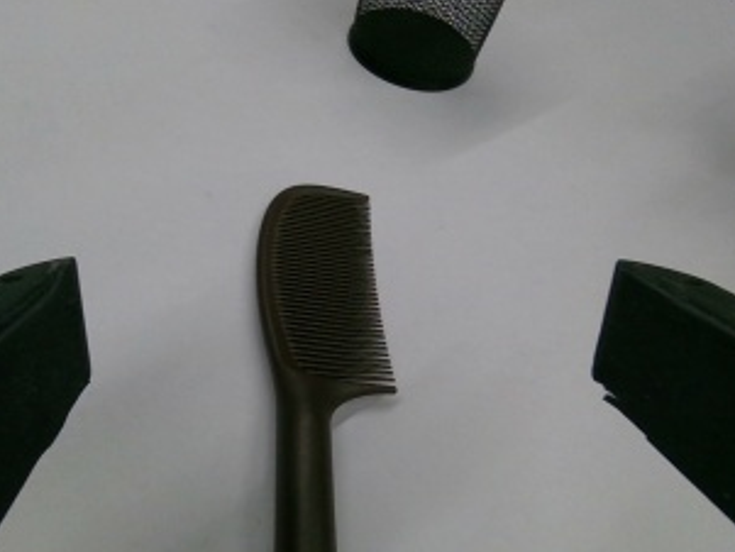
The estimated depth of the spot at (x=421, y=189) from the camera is 278 millimetres.
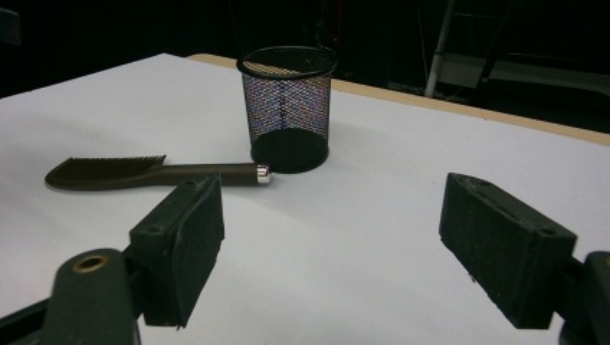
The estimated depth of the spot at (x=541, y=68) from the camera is 1276 millimetres.
